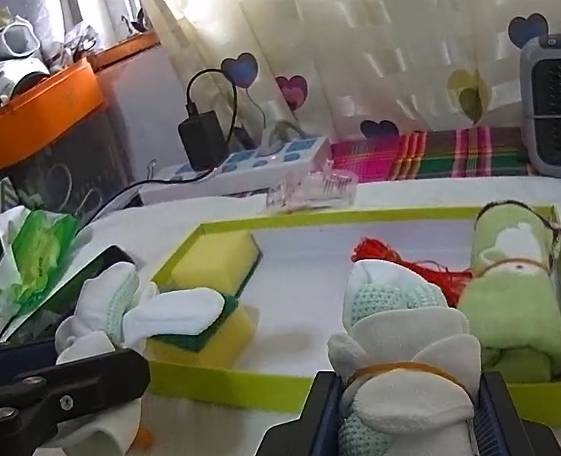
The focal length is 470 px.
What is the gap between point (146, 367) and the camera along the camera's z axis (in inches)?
6.51

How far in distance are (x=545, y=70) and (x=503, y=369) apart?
0.277 meters

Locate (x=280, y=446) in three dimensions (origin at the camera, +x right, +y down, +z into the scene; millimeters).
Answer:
(-2, 44, 88)

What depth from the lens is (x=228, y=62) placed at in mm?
549

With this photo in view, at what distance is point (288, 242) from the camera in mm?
361

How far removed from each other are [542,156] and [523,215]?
17.0 centimetres

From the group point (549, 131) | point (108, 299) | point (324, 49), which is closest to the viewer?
point (108, 299)

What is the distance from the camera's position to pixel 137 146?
745mm

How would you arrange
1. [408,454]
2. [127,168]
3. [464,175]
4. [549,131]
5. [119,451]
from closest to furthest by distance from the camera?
1. [408,454]
2. [119,451]
3. [549,131]
4. [464,175]
5. [127,168]

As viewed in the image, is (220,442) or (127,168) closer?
(220,442)

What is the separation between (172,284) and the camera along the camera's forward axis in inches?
13.51

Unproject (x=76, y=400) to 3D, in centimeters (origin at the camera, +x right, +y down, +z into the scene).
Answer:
(-7.1, 5.3, 13.8)

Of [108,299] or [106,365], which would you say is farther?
[108,299]

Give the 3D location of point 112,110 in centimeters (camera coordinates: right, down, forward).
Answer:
(-28.3, -19.0, 71.7)

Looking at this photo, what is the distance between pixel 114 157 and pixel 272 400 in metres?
0.609

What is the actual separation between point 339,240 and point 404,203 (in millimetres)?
92

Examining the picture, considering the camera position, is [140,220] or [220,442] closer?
[220,442]

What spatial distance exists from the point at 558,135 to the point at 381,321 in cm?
33.0

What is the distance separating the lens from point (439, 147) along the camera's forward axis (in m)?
0.504

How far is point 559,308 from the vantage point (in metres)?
0.204

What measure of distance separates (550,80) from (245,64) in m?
0.354

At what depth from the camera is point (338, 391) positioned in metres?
0.106

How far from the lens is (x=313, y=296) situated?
31.1cm
